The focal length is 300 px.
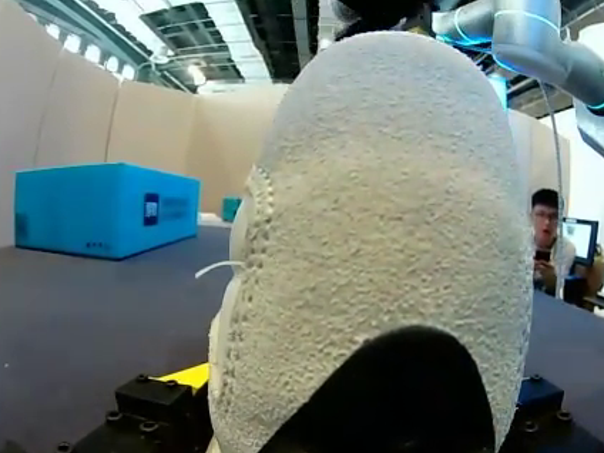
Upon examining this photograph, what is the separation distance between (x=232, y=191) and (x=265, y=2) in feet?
12.230

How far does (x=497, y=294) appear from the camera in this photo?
57 mm

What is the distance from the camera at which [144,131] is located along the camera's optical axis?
234.0 centimetres

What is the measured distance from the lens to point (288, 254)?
0.066 metres

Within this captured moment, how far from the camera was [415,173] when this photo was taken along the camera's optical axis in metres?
0.063

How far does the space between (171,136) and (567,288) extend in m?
3.497

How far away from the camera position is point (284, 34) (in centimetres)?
491.9

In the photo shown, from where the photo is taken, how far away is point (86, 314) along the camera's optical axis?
0.192m

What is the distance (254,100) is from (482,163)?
2.747 m

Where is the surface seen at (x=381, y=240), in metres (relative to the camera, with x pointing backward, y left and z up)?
(-0.062, -0.017, -0.003)

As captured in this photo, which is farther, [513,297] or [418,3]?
[418,3]

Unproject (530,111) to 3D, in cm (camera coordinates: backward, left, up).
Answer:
(-321.0, -321.9, 176.9)

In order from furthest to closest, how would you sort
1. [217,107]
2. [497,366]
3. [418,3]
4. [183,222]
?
1. [217,107]
2. [183,222]
3. [418,3]
4. [497,366]

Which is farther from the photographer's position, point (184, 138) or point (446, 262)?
point (184, 138)

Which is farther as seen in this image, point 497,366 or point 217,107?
point 217,107

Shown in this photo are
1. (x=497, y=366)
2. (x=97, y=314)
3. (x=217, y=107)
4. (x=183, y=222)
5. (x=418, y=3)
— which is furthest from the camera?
(x=217, y=107)

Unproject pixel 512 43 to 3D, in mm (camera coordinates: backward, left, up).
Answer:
(-326, -317, 304)

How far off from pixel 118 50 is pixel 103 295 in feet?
21.665

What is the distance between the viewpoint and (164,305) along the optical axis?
0.241m

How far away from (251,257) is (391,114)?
1.86 inches

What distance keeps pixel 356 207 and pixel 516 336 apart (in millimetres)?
51

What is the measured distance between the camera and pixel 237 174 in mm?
2596

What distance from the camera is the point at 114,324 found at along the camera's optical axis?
0.612ft
